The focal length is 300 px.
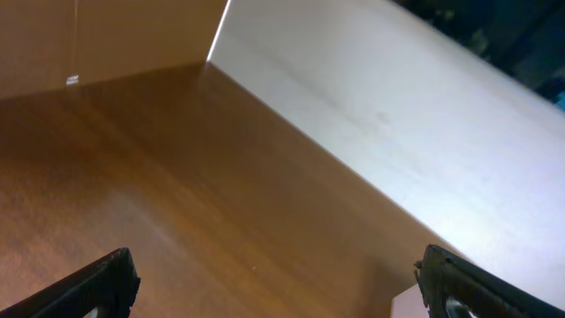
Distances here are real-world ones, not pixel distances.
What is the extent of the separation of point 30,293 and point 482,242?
90.7 cm

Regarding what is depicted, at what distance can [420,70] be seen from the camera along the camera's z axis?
66.4cm

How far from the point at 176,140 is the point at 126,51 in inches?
9.02

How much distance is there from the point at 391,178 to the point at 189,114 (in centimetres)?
54.0

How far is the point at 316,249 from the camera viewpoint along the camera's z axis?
0.56m

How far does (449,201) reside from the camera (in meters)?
0.75

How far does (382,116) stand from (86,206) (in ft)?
2.11

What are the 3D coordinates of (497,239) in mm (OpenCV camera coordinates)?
(542, 203, 736)

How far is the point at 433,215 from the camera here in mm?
783

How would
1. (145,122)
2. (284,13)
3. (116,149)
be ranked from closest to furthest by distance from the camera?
(116,149) → (145,122) → (284,13)

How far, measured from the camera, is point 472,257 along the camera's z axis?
78.2cm

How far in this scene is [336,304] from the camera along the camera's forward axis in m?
0.49

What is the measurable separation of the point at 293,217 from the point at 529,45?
177.9 cm

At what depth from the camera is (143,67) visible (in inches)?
26.97

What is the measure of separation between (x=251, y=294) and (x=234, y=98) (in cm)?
52.8

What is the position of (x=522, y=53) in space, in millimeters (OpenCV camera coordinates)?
(1305, -576, 1583)

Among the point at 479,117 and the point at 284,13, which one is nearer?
the point at 479,117

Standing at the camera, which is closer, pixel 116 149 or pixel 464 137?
pixel 116 149

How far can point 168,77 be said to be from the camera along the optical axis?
725mm

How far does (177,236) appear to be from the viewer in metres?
0.44

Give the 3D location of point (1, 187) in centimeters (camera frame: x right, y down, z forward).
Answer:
(-36.4, 3.8, 37.6)

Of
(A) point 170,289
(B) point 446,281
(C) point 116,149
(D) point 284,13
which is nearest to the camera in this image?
(B) point 446,281

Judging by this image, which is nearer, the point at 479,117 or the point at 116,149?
the point at 116,149
